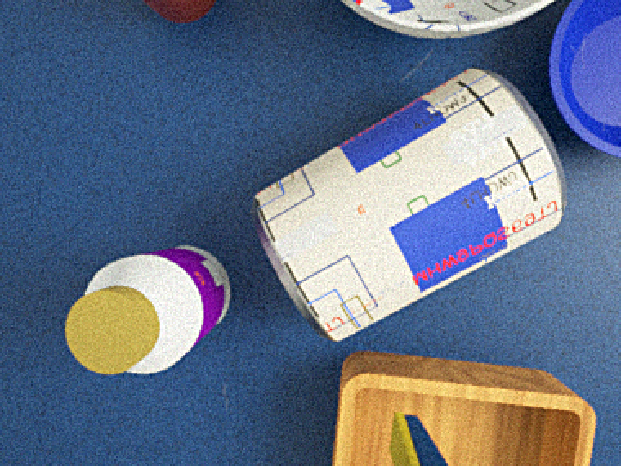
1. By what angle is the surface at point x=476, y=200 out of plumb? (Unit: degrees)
77
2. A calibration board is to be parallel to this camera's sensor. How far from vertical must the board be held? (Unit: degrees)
86
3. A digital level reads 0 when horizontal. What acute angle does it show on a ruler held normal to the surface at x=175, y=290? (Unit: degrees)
28
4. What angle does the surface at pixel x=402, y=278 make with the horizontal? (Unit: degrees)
37
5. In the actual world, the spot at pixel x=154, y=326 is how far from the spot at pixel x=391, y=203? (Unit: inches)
4
